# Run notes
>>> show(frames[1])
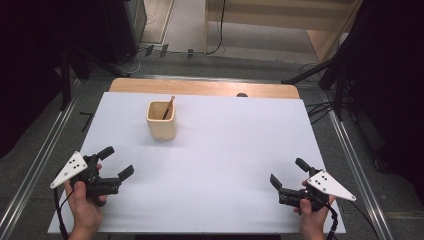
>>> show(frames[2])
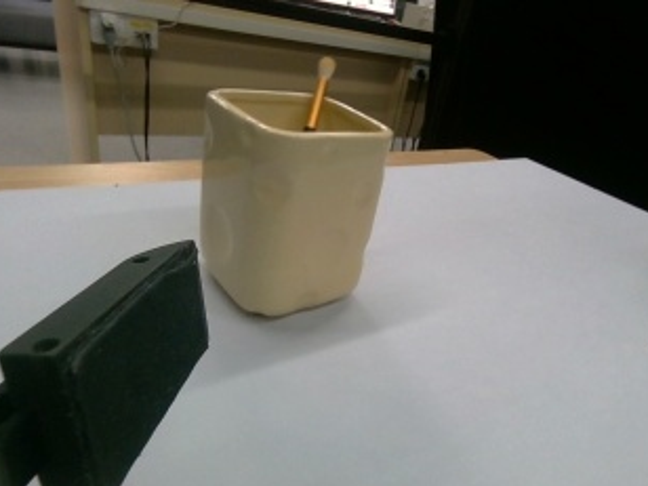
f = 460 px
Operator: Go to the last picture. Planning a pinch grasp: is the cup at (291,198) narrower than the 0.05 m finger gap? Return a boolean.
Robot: False
